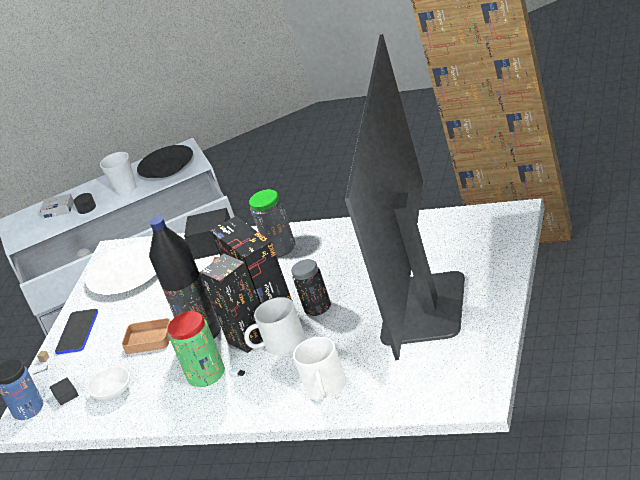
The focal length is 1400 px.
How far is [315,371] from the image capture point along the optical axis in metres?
2.76

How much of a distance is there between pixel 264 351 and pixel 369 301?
253 mm

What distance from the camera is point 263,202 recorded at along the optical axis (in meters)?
3.20

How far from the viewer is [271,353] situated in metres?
2.98

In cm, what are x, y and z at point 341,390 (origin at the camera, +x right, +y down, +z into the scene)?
(4.3, 30.3, 281.8)

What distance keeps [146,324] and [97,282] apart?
10.58 inches

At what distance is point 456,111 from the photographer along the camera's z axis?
4.18 meters

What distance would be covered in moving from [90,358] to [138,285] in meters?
0.24

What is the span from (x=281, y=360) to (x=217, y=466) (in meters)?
1.11

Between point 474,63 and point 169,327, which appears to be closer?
point 169,327

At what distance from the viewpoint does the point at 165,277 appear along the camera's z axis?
117.00 inches

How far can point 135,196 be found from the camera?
4.13 metres

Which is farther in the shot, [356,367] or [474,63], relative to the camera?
[474,63]

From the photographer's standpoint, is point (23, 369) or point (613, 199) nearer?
point (23, 369)

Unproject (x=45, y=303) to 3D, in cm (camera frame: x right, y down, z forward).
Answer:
(-77.8, 18.0, 396.2)

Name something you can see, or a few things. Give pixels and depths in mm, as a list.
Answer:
- bowl (109,383): 3039 mm
- mug (277,327): 2921 mm

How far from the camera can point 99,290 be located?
3332 mm

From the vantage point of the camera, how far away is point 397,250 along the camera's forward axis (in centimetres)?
277.2
